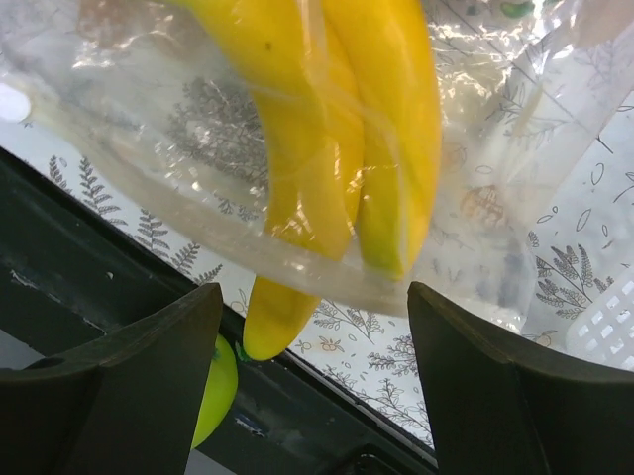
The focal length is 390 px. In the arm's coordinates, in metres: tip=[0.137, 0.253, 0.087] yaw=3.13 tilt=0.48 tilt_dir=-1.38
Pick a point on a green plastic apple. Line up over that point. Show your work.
Green plastic apple: at (221, 386)
Spot straight below the gripper: (329, 224)
Gap right in the image ≈ -0.057 m
Gap up in the image ≈ -0.084 m
Image right, in the arm's axes = (cos(yaw), sin(yaw)) = (cos(3.13), sin(3.13)) = (-1.000, 0.012)
Image up, in the arm's axes = (-sin(yaw), cos(yaw)) = (-0.012, -1.000)
Move = gap right * image right + gap up * image up = -0.057 * (-1.000, 0.012) + (-0.084) * (-0.012, -1.000) = (0.058, 0.083) m
New position = tip + move = (0.137, 0.253) + (0.058, 0.083) = (0.195, 0.336) m
Length of the move = sqrt(0.058^2 + 0.083^2) = 0.101 m
Lined up to begin with (within 0.02 m)? 0.101 >= 0.02, so no
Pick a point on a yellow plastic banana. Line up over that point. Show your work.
Yellow plastic banana: at (383, 37)
Spot straight below the gripper: (329, 224)
Gap right in the image ≈ 0.022 m
Gap up in the image ≈ 0.089 m
Image right, in the arm's axes = (cos(yaw), sin(yaw)) = (cos(3.13), sin(3.13)) = (-1.000, 0.012)
Image up, in the arm's axes = (-sin(yaw), cos(yaw)) = (-0.012, -1.000)
Move = gap right * image right + gap up * image up = 0.022 * (-1.000, 0.012) + 0.089 * (-0.012, -1.000) = (-0.023, -0.089) m
New position = tip + move = (0.137, 0.253) + (-0.023, -0.089) = (0.114, 0.164) m
Length of the move = sqrt((-0.023)^2 + (-0.089)^2) = 0.092 m
Lined up to begin with (within 0.02 m)? 0.092 >= 0.02, so no
